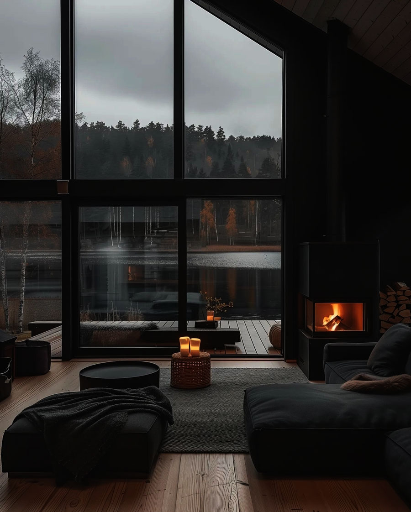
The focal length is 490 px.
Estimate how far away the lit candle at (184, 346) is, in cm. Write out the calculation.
Endpoints: (184, 336), (184, 357)
Real span ~ 19.2 cm
Span in pixels = 357 - 336 = 21 px
Distance from the camera = focal length * real span / span in pixels = 490 * 19.2 / 21 = 448.0 cm
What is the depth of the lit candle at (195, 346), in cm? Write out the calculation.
Endpoints: (195, 338), (195, 356)
Real span ~ 17.6 cm
Span in pixels = 356 - 338 = 18 px
Distance from the camera = focal length * real span / span in pixels = 490 * 17.6 / 18 = 479.1 cm
